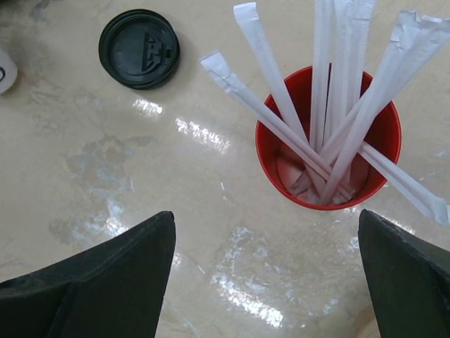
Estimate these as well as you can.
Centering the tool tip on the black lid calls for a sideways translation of 15.6 centimeters to the left.
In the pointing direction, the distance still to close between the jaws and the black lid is 30.2 centimeters.
